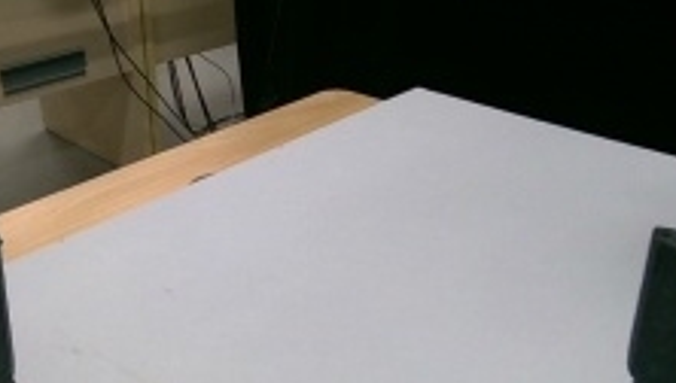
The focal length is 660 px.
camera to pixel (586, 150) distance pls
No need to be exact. 55 centimeters
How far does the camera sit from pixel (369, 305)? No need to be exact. 36 centimeters
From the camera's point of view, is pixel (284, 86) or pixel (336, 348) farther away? pixel (284, 86)
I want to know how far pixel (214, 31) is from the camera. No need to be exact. 177 centimeters
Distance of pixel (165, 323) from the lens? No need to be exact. 33 centimeters
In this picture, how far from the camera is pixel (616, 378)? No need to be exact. 32 centimeters
